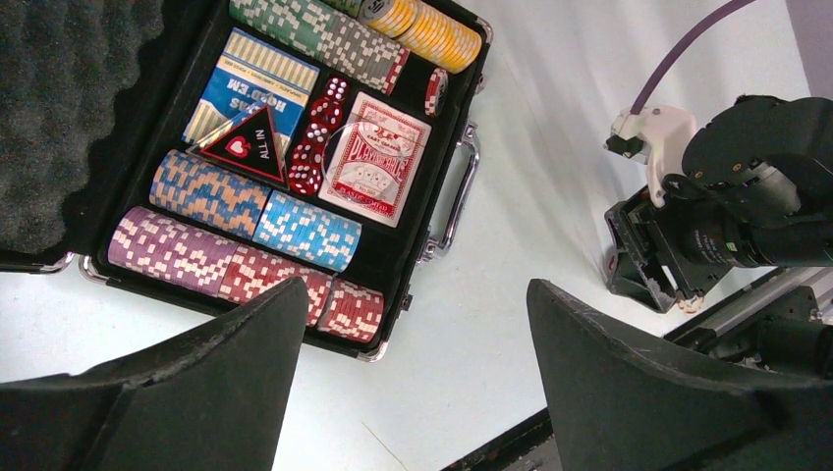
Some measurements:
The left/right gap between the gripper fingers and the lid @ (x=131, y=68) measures 6.9 inches left.
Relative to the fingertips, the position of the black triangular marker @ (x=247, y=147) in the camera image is higher.
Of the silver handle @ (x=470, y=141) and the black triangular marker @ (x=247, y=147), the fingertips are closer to the black triangular marker.
